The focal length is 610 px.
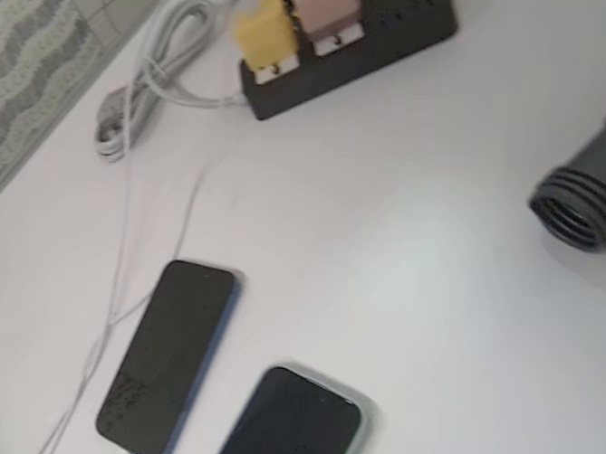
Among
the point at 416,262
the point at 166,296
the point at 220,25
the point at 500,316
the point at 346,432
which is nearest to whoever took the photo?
the point at 346,432

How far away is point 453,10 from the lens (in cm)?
52.2

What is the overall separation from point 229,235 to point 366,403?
0.169m

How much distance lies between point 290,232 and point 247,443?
0.157 meters

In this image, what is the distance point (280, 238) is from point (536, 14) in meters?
0.225

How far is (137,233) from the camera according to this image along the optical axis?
541 mm

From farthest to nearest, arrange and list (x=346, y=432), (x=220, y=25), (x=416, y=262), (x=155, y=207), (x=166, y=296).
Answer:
1. (x=220, y=25)
2. (x=155, y=207)
3. (x=166, y=296)
4. (x=416, y=262)
5. (x=346, y=432)

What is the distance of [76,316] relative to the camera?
513mm

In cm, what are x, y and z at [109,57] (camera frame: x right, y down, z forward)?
(-22.9, -19.3, 71.8)

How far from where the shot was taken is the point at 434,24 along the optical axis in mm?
524

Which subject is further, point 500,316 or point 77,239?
point 77,239

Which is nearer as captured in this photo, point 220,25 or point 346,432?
point 346,432

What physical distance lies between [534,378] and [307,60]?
0.901ft

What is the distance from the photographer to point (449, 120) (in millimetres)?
500

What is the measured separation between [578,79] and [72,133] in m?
0.443

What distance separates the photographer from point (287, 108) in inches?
21.81

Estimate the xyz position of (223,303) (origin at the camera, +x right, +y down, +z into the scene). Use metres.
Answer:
(-0.060, 0.053, 0.464)

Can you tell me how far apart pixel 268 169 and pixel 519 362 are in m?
0.226

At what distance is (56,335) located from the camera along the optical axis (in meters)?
0.511

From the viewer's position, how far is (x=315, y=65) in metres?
0.529

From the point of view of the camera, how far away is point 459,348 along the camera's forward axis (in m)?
0.411

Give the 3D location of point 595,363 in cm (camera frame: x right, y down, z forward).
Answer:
(14.1, 6.9, 38.9)

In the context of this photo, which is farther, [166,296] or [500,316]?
[166,296]
